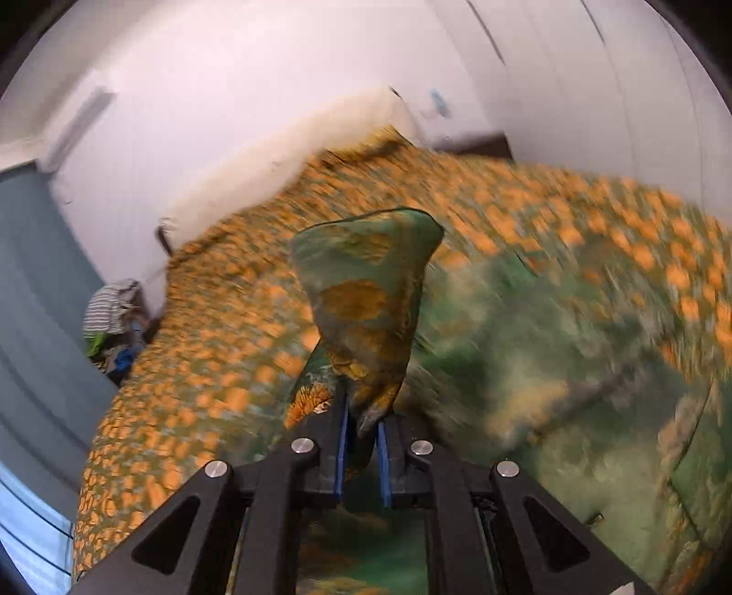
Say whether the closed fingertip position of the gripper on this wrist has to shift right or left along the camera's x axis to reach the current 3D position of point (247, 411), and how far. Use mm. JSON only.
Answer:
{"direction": "left", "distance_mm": 178}

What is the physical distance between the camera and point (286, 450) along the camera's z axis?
71 millimetres

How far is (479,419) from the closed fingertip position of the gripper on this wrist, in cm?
15.4

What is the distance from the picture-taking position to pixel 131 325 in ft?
4.913

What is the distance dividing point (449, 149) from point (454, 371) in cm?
144.4

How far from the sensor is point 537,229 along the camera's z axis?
409 mm

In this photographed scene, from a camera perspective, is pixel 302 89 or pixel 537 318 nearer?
pixel 537 318

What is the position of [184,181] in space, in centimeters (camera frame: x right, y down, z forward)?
(-109.8, -81.0, 134.6)

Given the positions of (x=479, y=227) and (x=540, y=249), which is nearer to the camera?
(x=540, y=249)

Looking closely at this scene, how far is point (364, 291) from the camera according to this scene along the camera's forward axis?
0.287 ft

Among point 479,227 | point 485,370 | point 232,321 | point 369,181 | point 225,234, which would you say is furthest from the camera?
point 225,234

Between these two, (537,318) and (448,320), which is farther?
(448,320)

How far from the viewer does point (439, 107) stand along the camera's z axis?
1399 millimetres

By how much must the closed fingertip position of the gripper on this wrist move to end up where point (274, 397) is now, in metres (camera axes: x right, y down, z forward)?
(-0.131, 0.091, 0.264)

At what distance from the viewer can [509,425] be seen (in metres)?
0.204

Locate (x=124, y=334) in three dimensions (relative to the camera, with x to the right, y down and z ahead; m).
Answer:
(-1.649, 0.152, 1.425)

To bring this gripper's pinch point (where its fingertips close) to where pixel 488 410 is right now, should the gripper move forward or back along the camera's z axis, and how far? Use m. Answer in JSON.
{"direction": "forward", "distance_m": 0.096}

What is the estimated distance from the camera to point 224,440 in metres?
0.355

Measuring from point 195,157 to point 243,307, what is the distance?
124.1 cm

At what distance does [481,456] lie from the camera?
19.6cm

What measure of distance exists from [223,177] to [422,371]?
1.534m

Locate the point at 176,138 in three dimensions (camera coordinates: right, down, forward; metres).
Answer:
(-1.138, -1.068, 1.194)

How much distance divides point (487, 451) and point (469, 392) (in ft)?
0.219

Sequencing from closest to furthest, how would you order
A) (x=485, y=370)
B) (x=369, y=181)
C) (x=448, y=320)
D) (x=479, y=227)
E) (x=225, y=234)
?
1. (x=485, y=370)
2. (x=448, y=320)
3. (x=479, y=227)
4. (x=369, y=181)
5. (x=225, y=234)

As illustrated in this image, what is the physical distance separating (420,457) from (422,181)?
102.8 cm

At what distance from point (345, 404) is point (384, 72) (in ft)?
6.110

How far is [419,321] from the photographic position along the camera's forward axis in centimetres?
36.0
